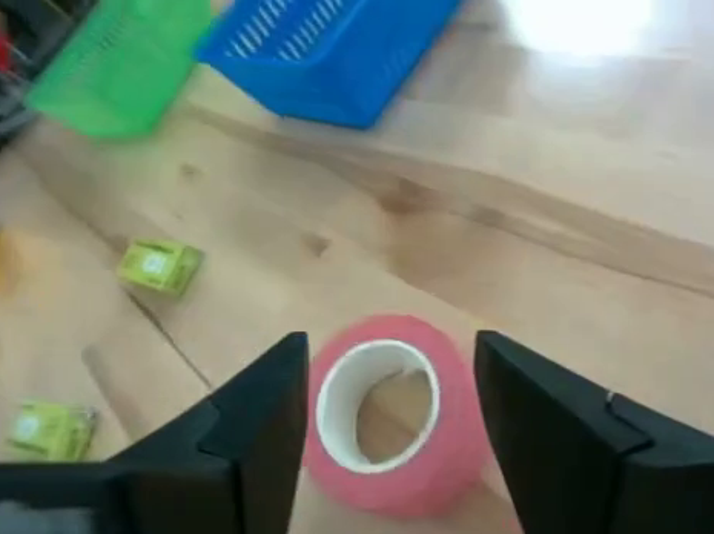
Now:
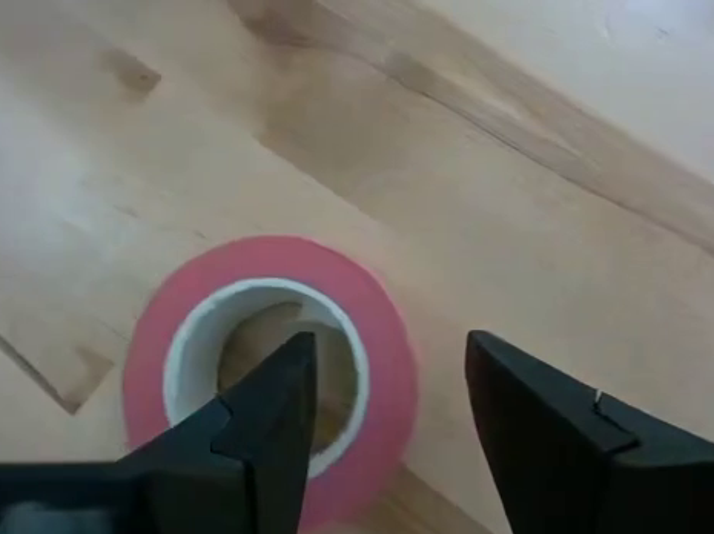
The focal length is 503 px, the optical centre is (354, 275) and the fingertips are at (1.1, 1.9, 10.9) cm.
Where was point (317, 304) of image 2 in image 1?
[410, 355]
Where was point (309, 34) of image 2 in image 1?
[419, 204]
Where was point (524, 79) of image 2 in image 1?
[567, 206]
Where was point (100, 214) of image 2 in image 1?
[293, 325]
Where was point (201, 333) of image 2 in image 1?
[340, 387]
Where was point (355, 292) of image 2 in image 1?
[434, 344]
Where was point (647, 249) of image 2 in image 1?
[679, 309]
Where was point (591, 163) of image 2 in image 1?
[622, 252]
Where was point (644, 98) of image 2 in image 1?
[660, 202]
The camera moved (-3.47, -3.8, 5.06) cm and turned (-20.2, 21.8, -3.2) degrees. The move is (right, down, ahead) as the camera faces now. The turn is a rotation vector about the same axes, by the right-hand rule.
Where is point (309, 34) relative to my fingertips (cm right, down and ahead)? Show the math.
Match in image 1: (419, 204)
Lens distortion: small
With the camera's turn undone = (419, 204) rotated by (20.2, -21.8, 3.2) degrees = (229, -3)
Shift in x = 229 − 309 = -80 px
Pixels from centre = 229 − 354 = -125 px
Depth = (focal length × move right − pixels from centre × move ahead) / shift = (503 × (-3.47) − (-125) × 5.06) / (-80) = (-1745.41 − (-632.5)) / (-80) = -1112.91 / (-80) = 13.9 cm
Right of the camera = (x − centre x) × depth / focal length = (309 − 354) × 13.9 / 503 = -1.2 cm
Down from the camera = (y − centre y) × depth / focal length = (34 − 275) × 13.9 / 503 = -6.7 cm
From the fingertips = (right, down, depth) − fingertips = (-1.2, -6.7, 13.9) − (1.1, 1.9, 10.9) = (-2.3, -8.6, 3.0) cm
Between the fingers? no
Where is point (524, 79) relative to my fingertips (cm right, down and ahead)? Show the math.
Match in image 1: (567, 206)
Lens distortion: small
With the camera's turn undone = (567, 206) rotated by (20.2, -21.8, 3.2) degrees = (382, 29)
Shift in x = 382 − 524 = -142 px
Pixels from centre = 382 − 354 = 28 px
Depth = (focal length × move right − pixels from centre × move ahead) / shift = (503 × (-3.47) − 28 × 5.06) / (-142) = (-1745.41 − 141.68) / (-142) = -1887.09 / (-142) = 13.3 cm
Right of the camera = (x − centre x) × depth / focal length = (524 − 354) × 13.3 / 503 = 4.5 cm
Down from the camera = (y − centre y) × depth / focal length = (79 − 275) × 13.3 / 503 = -5.2 cm
From the fingertips = (right, down, depth) − fingertips = (4.5, -5.2, 13.3) − (1.1, 1.9, 10.9) = (3.4, -7.1, 2.4) cm
Between the fingers? no
